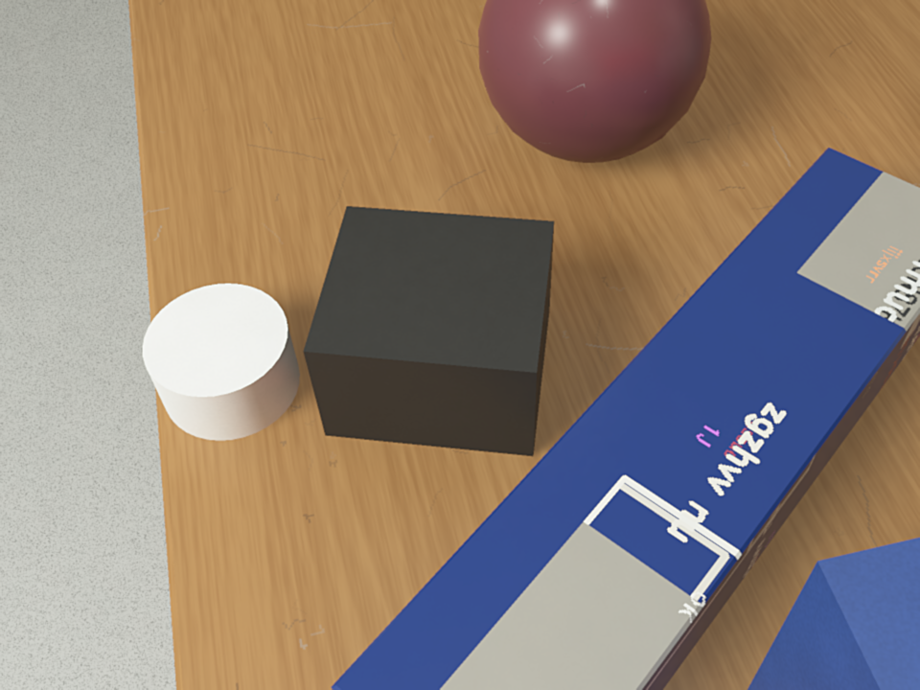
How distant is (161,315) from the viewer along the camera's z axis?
27.7 centimetres

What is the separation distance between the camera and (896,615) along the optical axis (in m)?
0.16

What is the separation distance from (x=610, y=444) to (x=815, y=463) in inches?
1.98

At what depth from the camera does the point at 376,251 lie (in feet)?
0.87

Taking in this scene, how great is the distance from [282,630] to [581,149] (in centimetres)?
16.7

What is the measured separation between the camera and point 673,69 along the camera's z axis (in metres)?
0.29

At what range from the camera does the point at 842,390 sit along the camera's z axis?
237 mm

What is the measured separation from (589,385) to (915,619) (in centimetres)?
13.2

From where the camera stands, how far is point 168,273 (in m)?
0.32

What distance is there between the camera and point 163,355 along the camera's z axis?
0.27m

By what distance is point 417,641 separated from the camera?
0.666ft

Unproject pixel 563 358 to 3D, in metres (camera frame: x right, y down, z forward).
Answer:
(0.030, 0.004, 0.288)

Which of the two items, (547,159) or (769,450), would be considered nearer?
(769,450)

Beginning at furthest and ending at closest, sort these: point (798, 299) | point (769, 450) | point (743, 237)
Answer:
point (743, 237), point (798, 299), point (769, 450)

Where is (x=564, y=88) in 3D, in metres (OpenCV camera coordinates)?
(0.031, -0.075, 0.291)

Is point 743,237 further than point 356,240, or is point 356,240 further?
point 743,237

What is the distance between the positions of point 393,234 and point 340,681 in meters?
0.12

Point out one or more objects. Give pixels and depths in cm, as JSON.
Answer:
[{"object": "block", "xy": [433, 330], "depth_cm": 24.8}]
